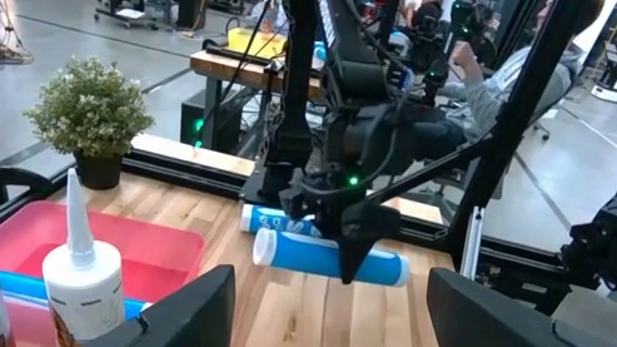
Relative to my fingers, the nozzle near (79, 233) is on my left.
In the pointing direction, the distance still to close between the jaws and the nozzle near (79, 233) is 5.7 inches.
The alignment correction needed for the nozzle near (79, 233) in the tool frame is 6.1 inches left and 1.7 inches down.
